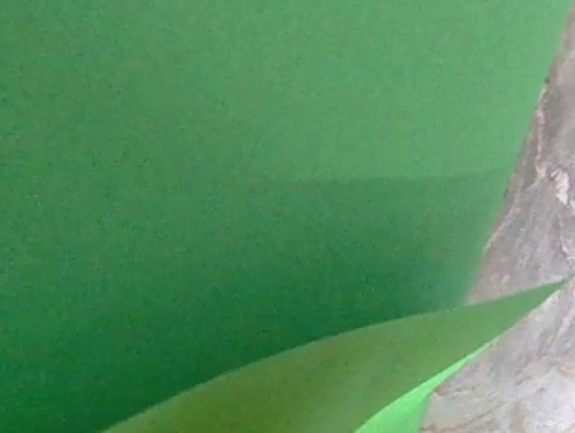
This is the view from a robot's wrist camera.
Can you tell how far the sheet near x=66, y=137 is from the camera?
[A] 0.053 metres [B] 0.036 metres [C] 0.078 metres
A
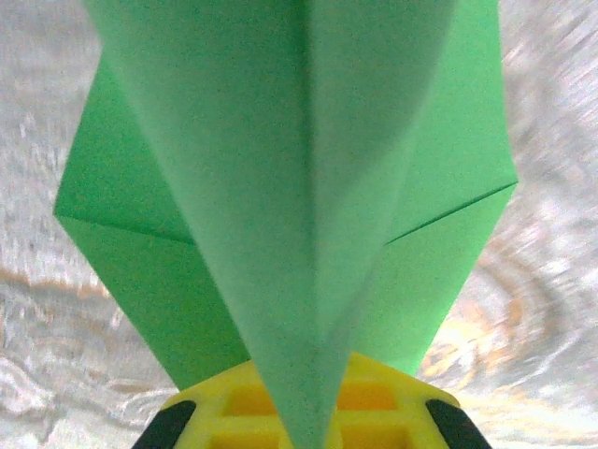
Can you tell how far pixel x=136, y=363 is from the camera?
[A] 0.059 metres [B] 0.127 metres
B
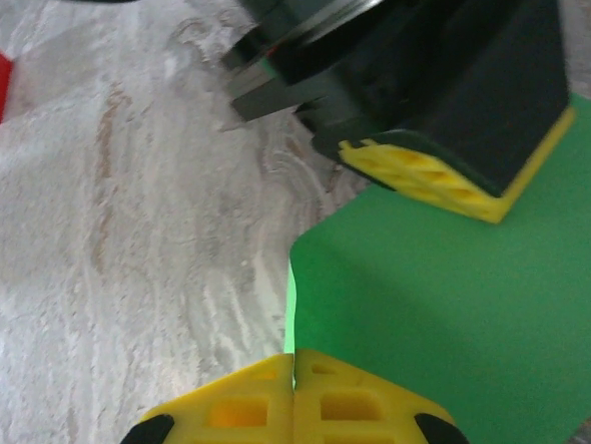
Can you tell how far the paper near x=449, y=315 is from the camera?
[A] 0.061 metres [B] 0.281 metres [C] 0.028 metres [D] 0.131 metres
D
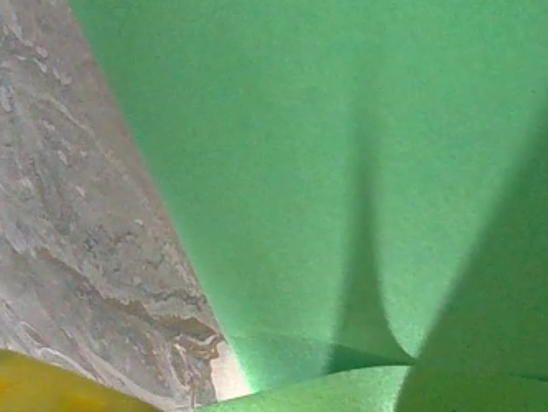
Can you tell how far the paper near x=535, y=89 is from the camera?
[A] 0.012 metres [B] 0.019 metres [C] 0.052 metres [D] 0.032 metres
C
